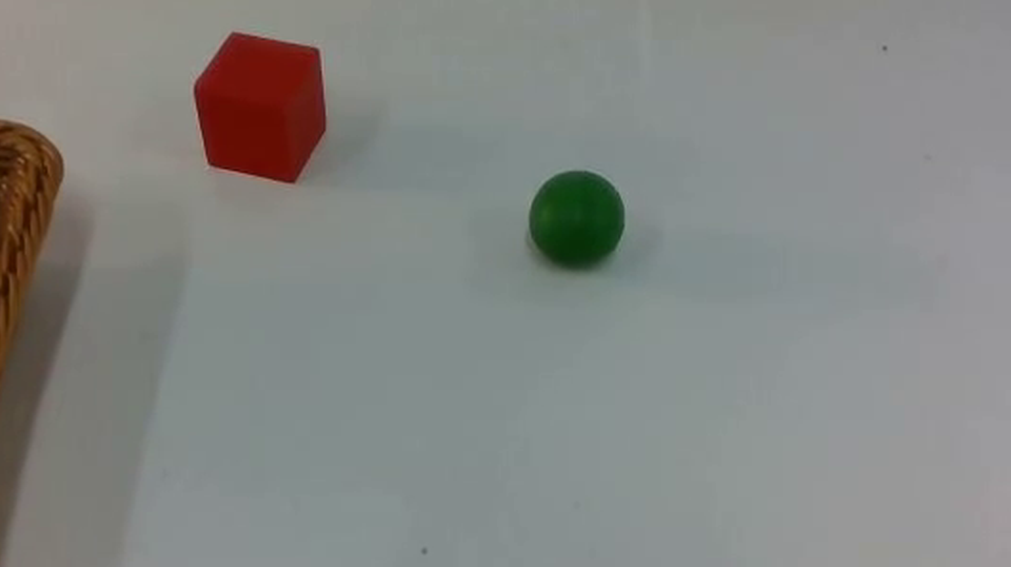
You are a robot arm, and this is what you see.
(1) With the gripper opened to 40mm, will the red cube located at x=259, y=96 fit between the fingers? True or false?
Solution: false
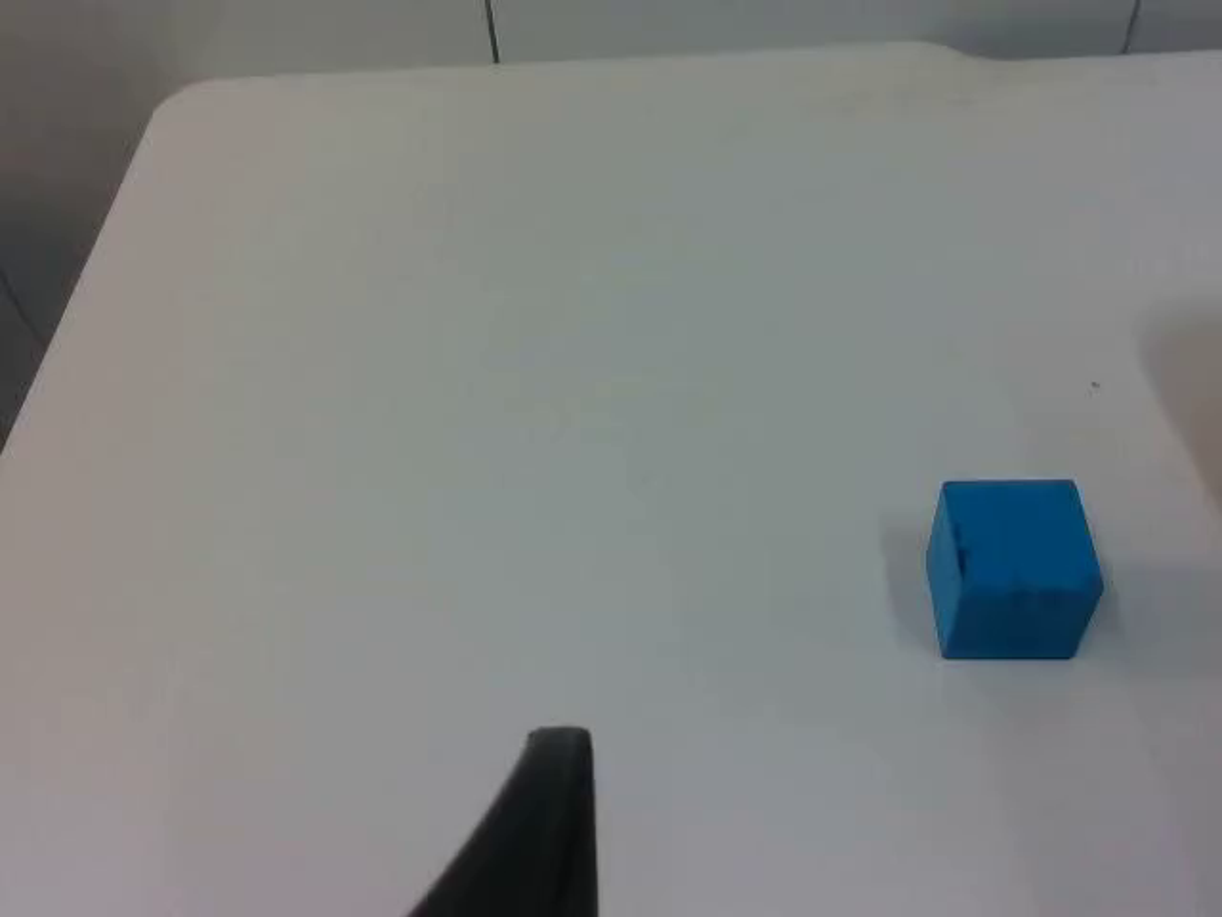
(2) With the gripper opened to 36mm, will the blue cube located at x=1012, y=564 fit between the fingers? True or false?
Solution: false
